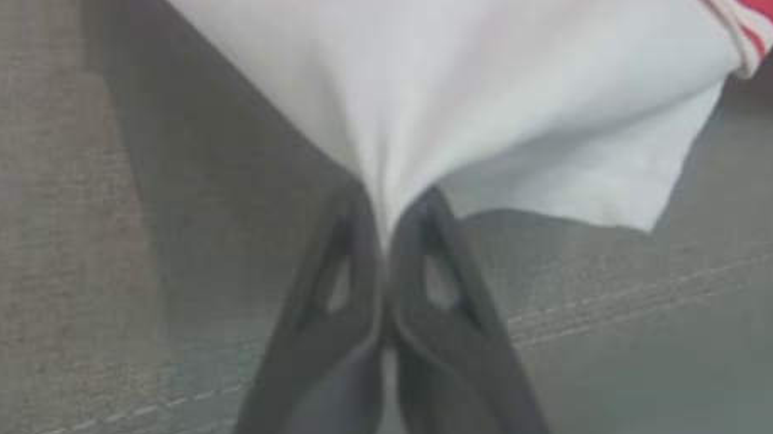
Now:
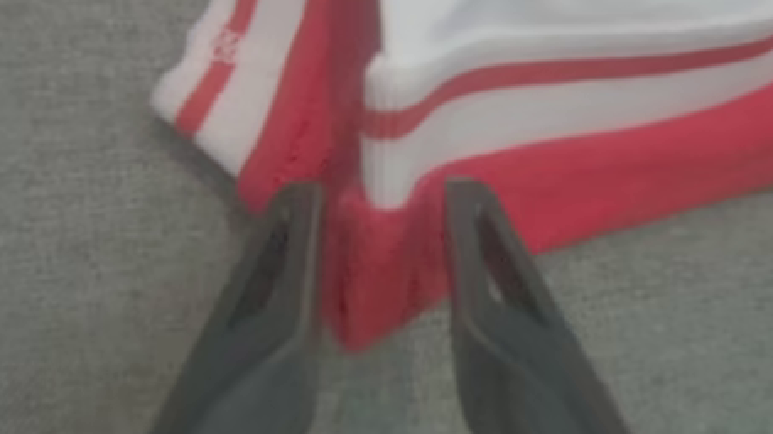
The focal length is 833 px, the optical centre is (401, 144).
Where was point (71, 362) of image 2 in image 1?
[0, 173]
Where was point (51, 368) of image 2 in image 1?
out of view
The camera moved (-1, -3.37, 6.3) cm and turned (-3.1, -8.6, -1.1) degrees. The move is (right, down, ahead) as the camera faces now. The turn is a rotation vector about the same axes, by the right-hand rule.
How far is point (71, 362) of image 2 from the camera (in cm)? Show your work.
Same point in image 1: (0, 173)
Lens distortion: small
With the camera's turn undone = (0, 173) rotated by (3.1, 8.6, 1.1) degrees = (145, 121)
Disparity in y = 121 - 362 = -241 px
Pixels from centre = 121 - 144 = -23 px
Depth = (focal length * move down - pixels from centre * move ahead) / disparity = (833 * (-3.37) - (-23) * 6.3) / (-241) = (-2807.21 - (-144.9)) / (-241) = -2662.31 / (-241) = 11.0 cm
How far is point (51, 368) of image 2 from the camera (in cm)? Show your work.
Same point in image 1: out of view, so can't triangulate
Depth by eye ≈ 10.9 cm
